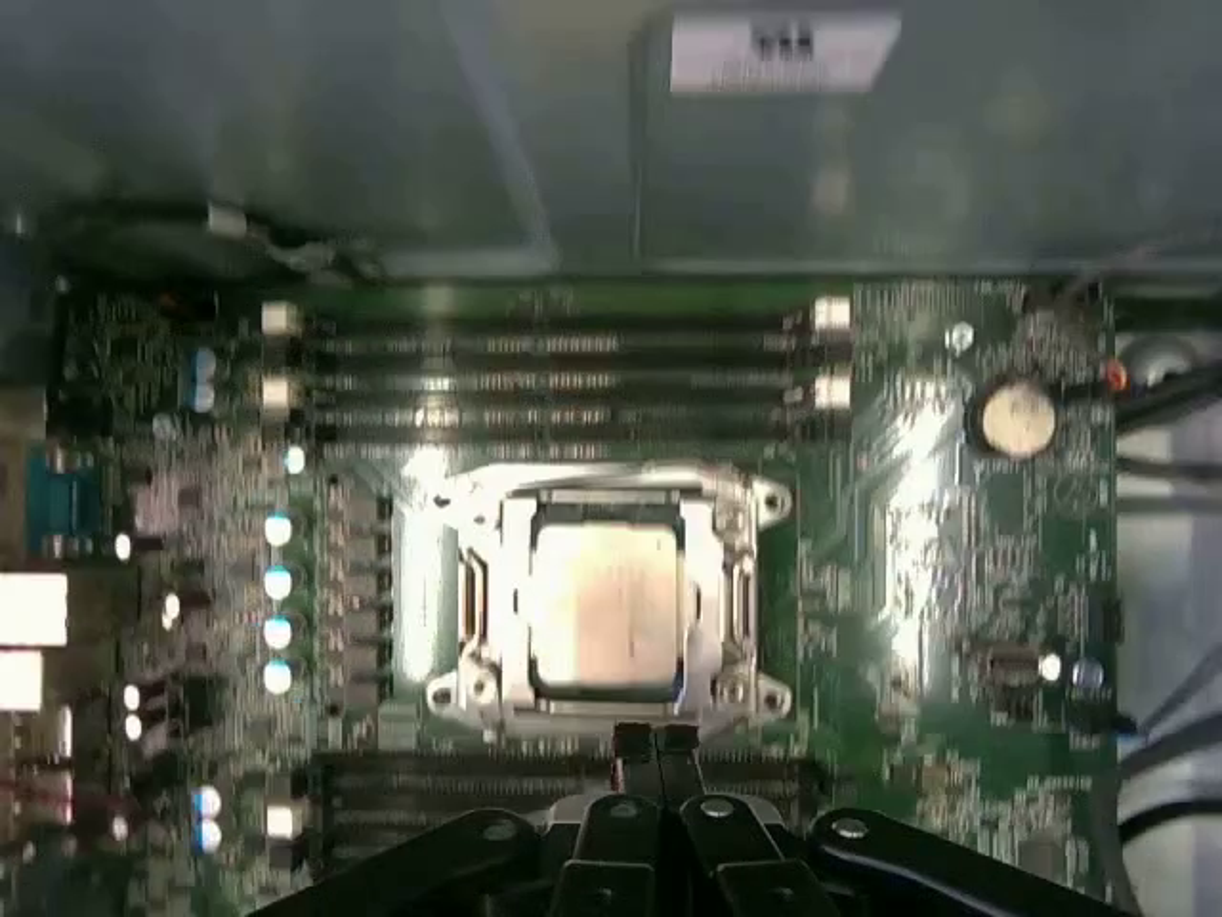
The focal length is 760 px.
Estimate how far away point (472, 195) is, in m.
0.162
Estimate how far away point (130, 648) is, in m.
0.218
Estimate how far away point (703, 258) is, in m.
0.204
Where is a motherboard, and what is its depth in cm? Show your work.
Position in the image: (434, 533)
Edge pixels: (133, 597), (1114, 595)
Span in pixels = √((1114 - 133)² + (597 - 595)²) = 981 px
Real span ≈ 28.0 cm
Depth = focal length · real span / span in pixels = 760 · 28.0 / 981 = 21.7 cm
